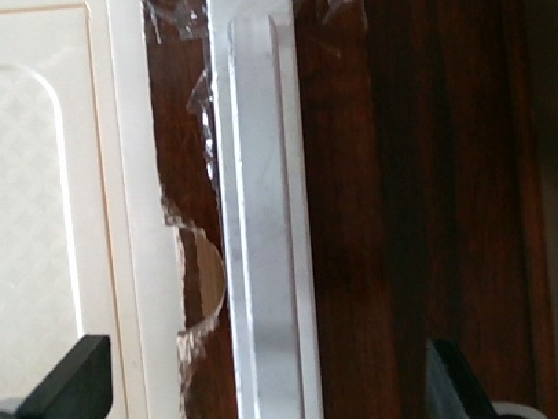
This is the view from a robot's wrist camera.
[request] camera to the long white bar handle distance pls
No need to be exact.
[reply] Its depth is about 6 in.
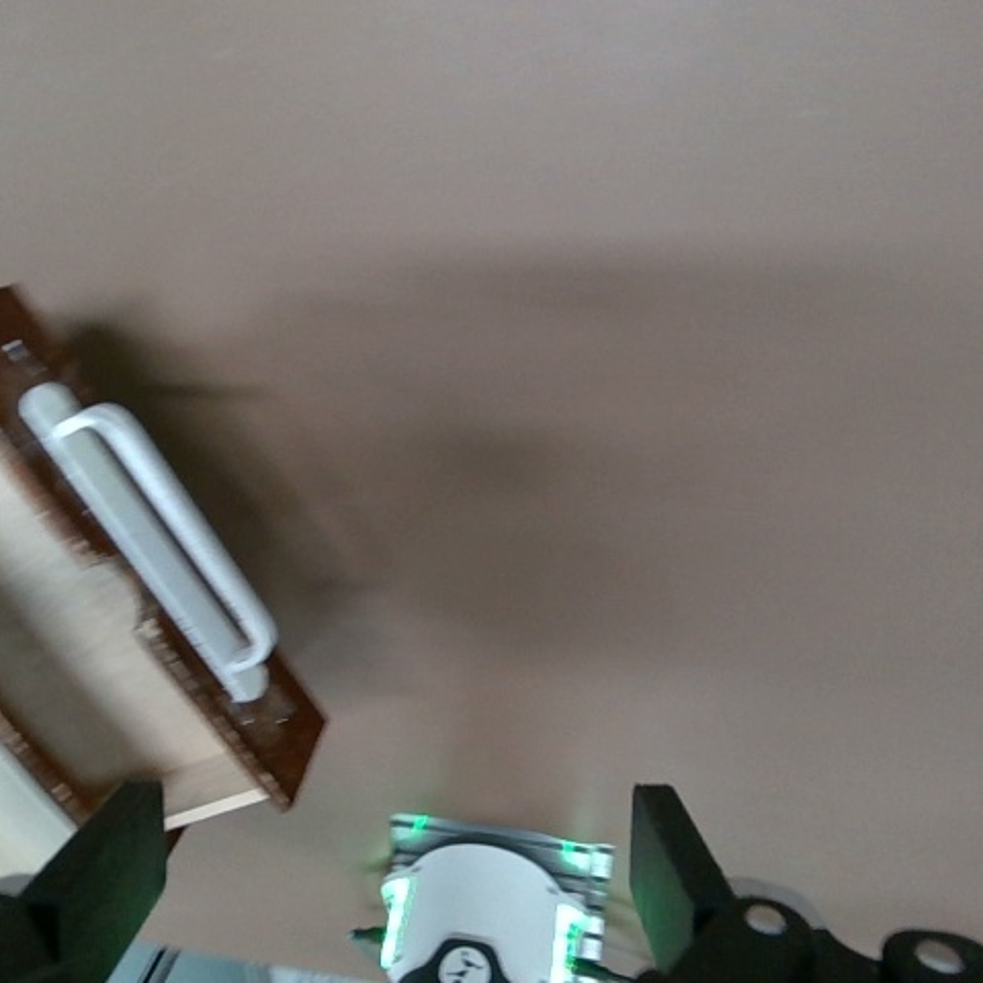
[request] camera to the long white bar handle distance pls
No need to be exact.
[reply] Its depth is about 17 in.
